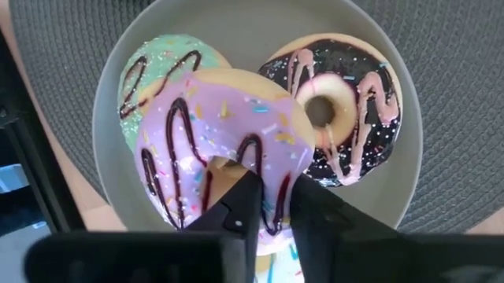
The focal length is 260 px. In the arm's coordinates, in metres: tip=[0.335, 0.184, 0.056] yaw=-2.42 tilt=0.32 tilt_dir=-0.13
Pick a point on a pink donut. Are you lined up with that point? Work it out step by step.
Pink donut: pixel (224, 149)
Spot straight below the gripper: (276, 185)
Gap right in the picture: about -0.019 m
Gap up in the picture: about 0.017 m
Picture right, in the arm's axes = (cos(yaw), sin(yaw)) = (cos(-2.42), sin(-2.42)) = (-0.751, -0.661)
Picture up, in the arm's axes = (-sin(yaw), cos(yaw)) = (0.661, -0.751)
Move = gap right * picture right + gap up * picture up = -0.019 * (-0.751, -0.661) + 0.017 * (0.661, -0.751) = (0.026, 0.000) m
Goal = tip + move = (0.335, 0.184) + (0.026, 0.000) = (0.361, 0.184) m
Length of the move = sqrt(0.026^2 + 0.000^2) = 0.026 m
Lined up (within 0.02 m)? 0.026 >= 0.02, so no
